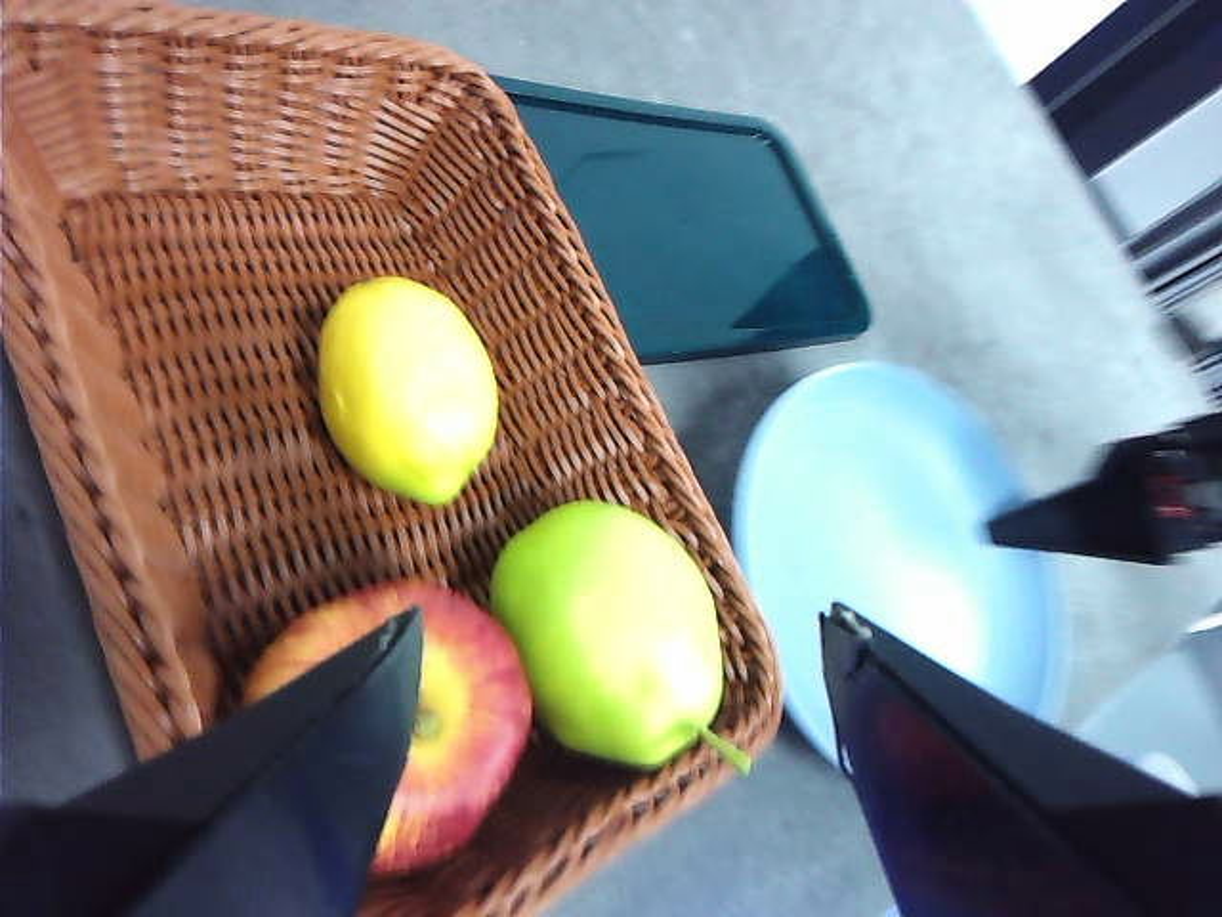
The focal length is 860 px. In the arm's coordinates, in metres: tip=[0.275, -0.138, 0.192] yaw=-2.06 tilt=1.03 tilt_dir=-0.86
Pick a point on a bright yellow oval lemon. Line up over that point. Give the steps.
Bright yellow oval lemon: at (405, 388)
Spot straight below the gripper: (318, 822)
Gap right in the image ≈ -0.011 m (as if seen from straight overhead; perspective puts the point's pixel right of the landing spot)
Gap up in the image ≈ 0.118 m
Image right, in the arm's axes = (cos(yaw), sin(yaw)) = (cos(-2.06), sin(-2.06)) = (-0.470, -0.883)
Image up, in the arm's axes = (-sin(yaw), cos(yaw)) = (0.883, -0.470)
Move = gap right * image right + gap up * image up = -0.011 * (-0.470, -0.883) + 0.118 * (0.883, -0.470) = (0.109, -0.046) m
New position = tip + move = (0.275, -0.138) + (0.109, -0.046) = (0.384, -0.184) m
Distance to move = sqrt(0.109^2 + (-0.046)^2) = 0.118 m
Lined up before the move (within 0.02 m)? 0.118 >= 0.02, so no
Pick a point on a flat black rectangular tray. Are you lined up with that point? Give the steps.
Flat black rectangular tray: at (697, 230)
Spot straight below the gripper: (318, 822)
Gap right in the image ≈ 0.152 m
Gap up in the image ≈ 0.331 m
Image right, in the arm's axes = (cos(yaw), sin(yaw)) = (cos(-2.06), sin(-2.06)) = (-0.470, -0.883)
Image up, in the arm's axes = (-sin(yaw), cos(yaw)) = (0.883, -0.470)
Move = gap right * image right + gap up * image up = 0.152 * (-0.470, -0.883) + 0.331 * (0.883, -0.470) = (0.221, -0.290) m
New position = tip + move = (0.275, -0.138) + (0.221, -0.290) = (0.496, -0.428) m
Distance to move = sqrt(0.221^2 + (-0.290)^2) = 0.365 m
Lined up (within 0.02 m)? 0.365 >= 0.02, so no
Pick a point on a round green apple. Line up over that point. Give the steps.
Round green apple: at (611, 633)
Spot straight below the gripper: (318, 822)
Gap right in the image ≈ 0.057 m
Gap up in the image ≈ 0.045 m
Image right, in the arm's axes = (cos(yaw), sin(yaw)) = (cos(-2.06), sin(-2.06)) = (-0.470, -0.883)
Image up, in the arm's axes = (-sin(yaw), cos(yaw)) = (0.883, -0.470)
Move = gap right * image right + gap up * image up = 0.057 * (-0.470, -0.883) + 0.045 * (0.883, -0.470) = (0.013, -0.071) m
New position = tip + move = (0.275, -0.138) + (0.013, -0.071) = (0.288, -0.209) m
Distance to move = sqrt(0.013^2 + (-0.071)^2) = 0.072 m
Lined up before the move (within 0.02 m)? 0.072 >= 0.02, so no
